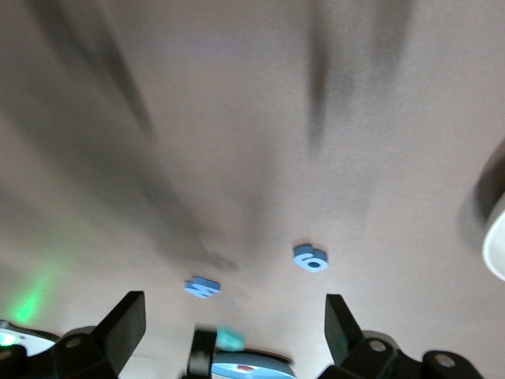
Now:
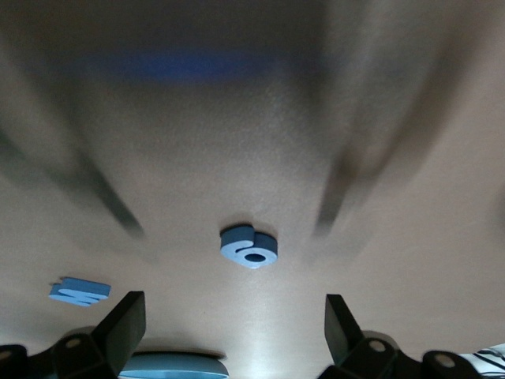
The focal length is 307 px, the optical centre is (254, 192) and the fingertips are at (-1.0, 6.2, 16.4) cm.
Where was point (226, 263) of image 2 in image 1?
[296, 269]
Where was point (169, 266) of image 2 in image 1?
[259, 271]
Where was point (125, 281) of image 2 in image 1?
[230, 281]
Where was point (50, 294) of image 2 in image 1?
[185, 287]
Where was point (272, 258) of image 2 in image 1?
[325, 265]
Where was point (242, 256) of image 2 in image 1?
[306, 263]
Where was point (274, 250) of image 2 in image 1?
[325, 260]
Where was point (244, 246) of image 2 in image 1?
[307, 257]
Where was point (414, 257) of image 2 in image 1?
[421, 266]
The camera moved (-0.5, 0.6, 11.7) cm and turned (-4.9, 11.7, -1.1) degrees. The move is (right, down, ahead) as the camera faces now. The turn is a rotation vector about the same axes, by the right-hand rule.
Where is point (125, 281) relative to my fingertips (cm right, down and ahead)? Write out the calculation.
Match in image 1: (230, 281)
Lens distortion: small
With the camera's turn undone = (230, 281) rotated by (4.9, -11.7, 1.1) degrees = (165, 255)
Shift in x = 165 - 125 = 40 px
Pixels from centre = 165 - 254 = -89 px
Depth = (focal length · move right - pixels from centre · move ahead) / shift = (307 · (-0.5) - (-89) · 11.7) / 40 = (-153.5 - (-1041.3)) / 40 = 887.8 / 40 = 22.2 cm
Right of the camera = (x - centre x) · depth / focal length = (125 - 254) · 22.2 / 307 = -9.3 cm
Down from the camera = (y - centre y) · depth / focal length = (281 - 192) · 22.2 / 307 = 6.4 cm
Offset = (right, down, depth) - fingertips = (-9.3, 6.4, 22.2) - (-1.0, 6.2, 16.4) = (-8.3, 0.2, 5.8) cm
Would closing now pinch that exact spot? no
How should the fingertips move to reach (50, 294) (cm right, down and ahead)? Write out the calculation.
Match in image 1: (185, 287)
Lens distortion: small
With the camera's turn undone = (185, 287) rotated by (4.9, -11.7, 1.1) degrees = (116, 262)
Shift in x = 116 - 50 = 66 px
Pixels from centre = 116 - 254 = -138 px
Depth = (focal length · move right - pixels from centre · move ahead) / shift = (307 · (-0.5) - (-138) · 11.7) / 66 = (-153.5 - (-1614.6)) / 66 = 1461.1 / 66 = 22.1 cm
Right of the camera ≈ -14.9 cm
Down from the camera ≈ 7.4 cm
Offset = (right, down, depth) - fingertips = (-14.9, 7.4, 22.1) - (-1.0, 6.2, 16.4) = (-13.9, 1.2, 5.7) cm
Would closing now pinch that exact spot? no
